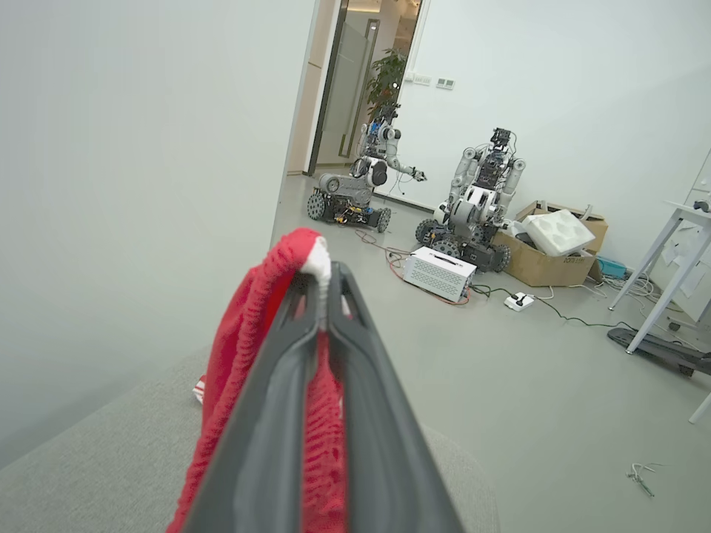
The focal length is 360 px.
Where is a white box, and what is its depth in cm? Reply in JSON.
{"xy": [437, 272], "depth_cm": 209.3}
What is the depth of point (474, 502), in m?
0.485
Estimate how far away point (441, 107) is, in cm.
413.4
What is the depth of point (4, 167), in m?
0.493
